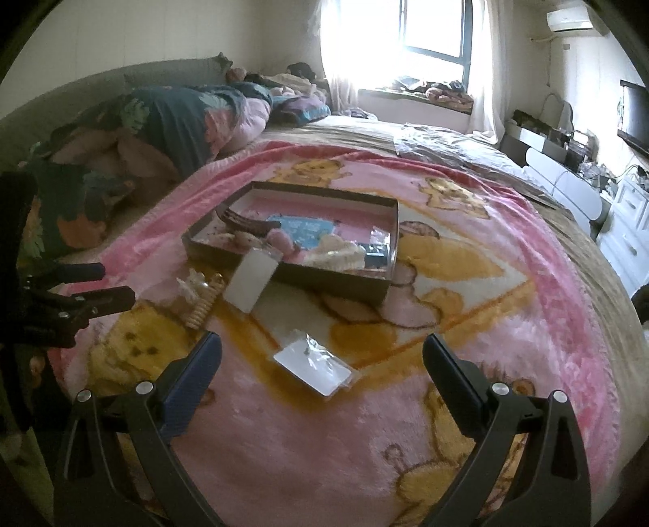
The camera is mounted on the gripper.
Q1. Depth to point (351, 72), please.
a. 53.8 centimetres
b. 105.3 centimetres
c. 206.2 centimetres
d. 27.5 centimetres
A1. c

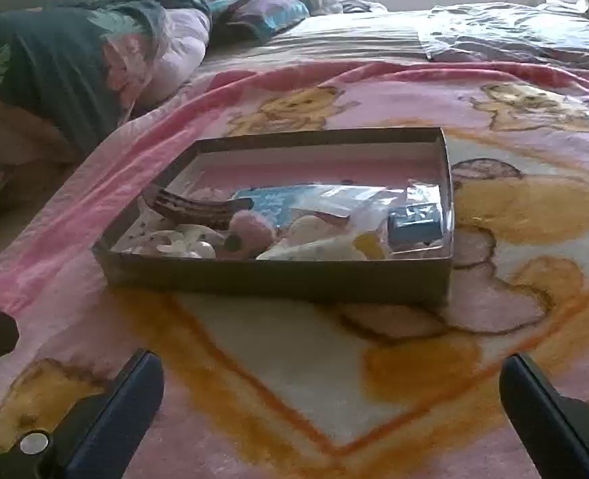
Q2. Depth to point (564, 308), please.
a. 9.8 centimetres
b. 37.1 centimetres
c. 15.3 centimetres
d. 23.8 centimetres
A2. d

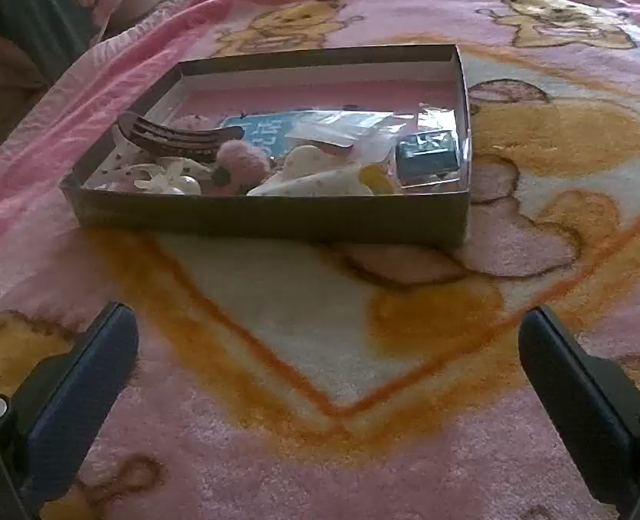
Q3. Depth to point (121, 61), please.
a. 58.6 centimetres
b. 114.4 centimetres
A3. a

